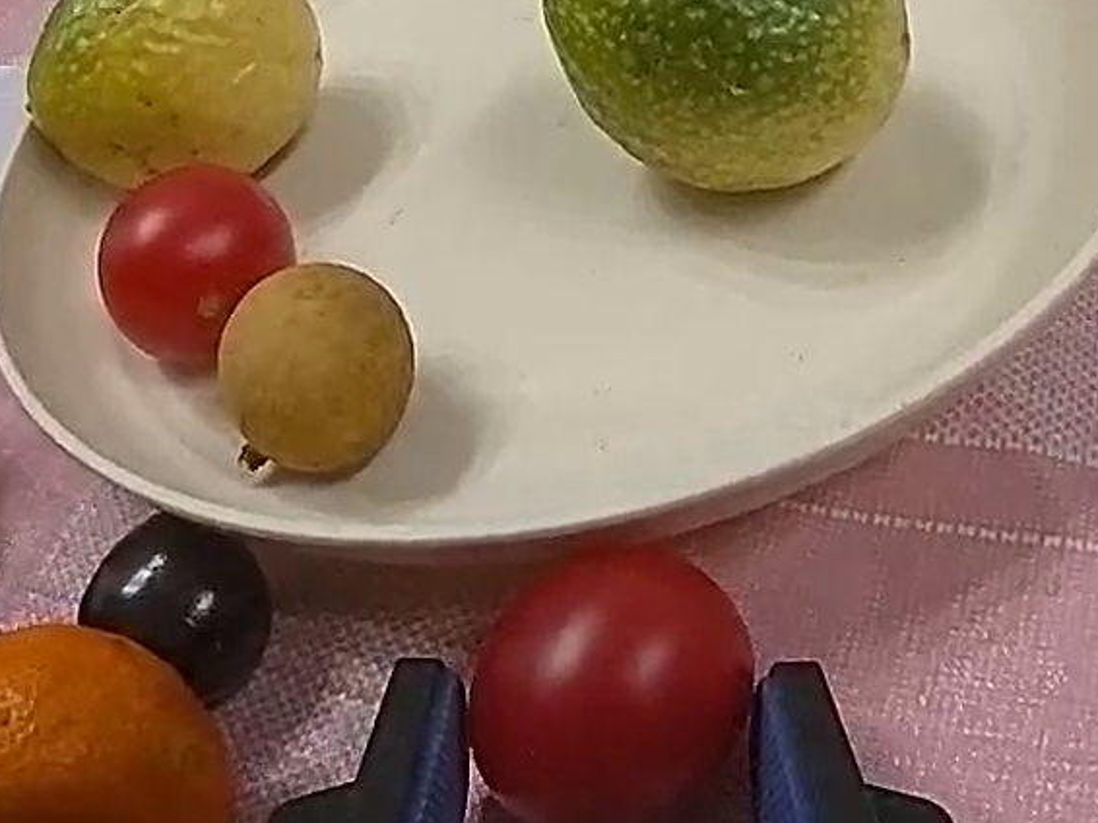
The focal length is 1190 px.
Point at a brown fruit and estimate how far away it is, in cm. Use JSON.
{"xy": [317, 362], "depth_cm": 14.5}
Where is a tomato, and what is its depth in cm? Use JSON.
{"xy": [608, 695], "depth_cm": 10.9}
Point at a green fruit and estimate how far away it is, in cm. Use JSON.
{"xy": [726, 20], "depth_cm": 14.8}
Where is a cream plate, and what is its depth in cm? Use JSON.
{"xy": [641, 354], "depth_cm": 16.6}
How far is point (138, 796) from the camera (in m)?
0.11
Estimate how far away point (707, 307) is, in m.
0.17
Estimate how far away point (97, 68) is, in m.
0.18
